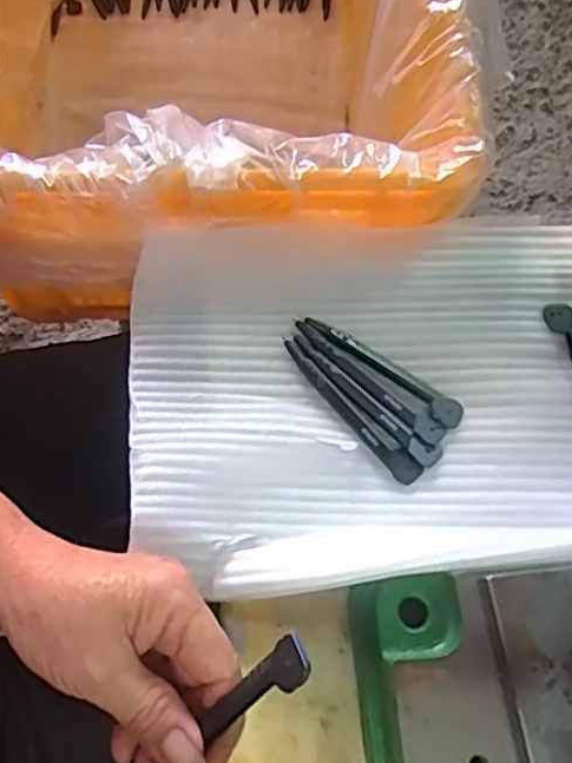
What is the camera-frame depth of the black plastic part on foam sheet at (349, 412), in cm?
38.6
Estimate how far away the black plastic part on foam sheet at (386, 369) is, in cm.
40.2
